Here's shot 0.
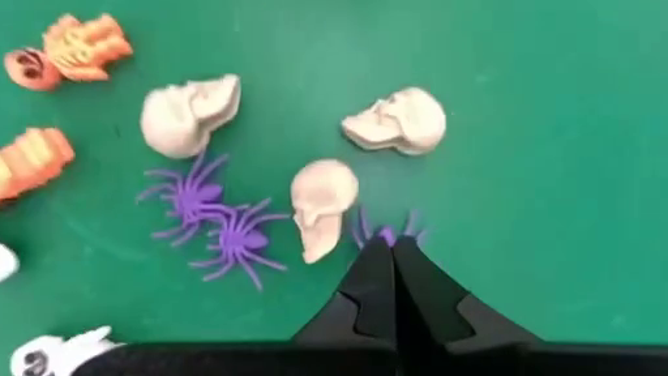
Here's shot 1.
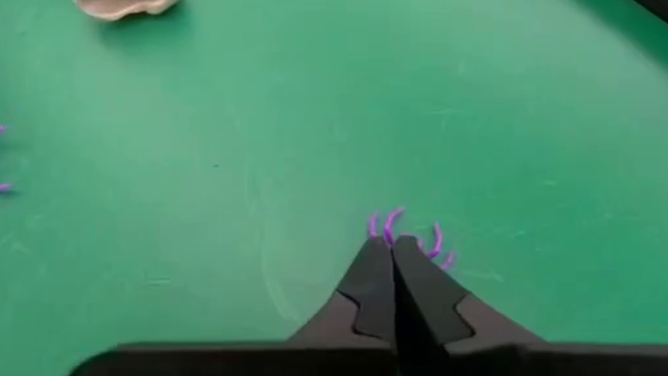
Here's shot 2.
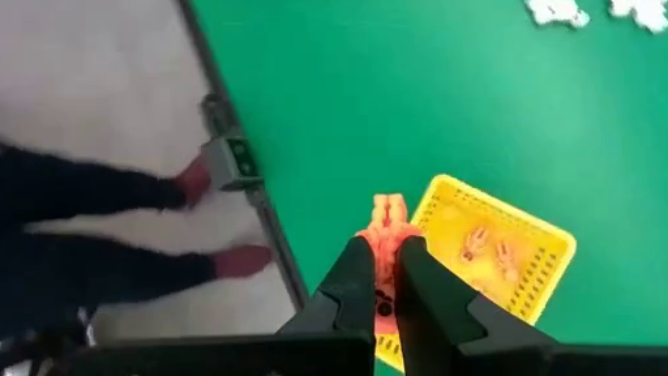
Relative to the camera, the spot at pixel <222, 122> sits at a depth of 0.406 metres.
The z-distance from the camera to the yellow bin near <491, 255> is 0.351 metres.
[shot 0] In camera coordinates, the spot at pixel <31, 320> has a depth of 0.147 metres.
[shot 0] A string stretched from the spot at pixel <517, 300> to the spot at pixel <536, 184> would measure 0.046 metres.
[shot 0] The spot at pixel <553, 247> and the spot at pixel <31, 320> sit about 0.191 metres from each other.
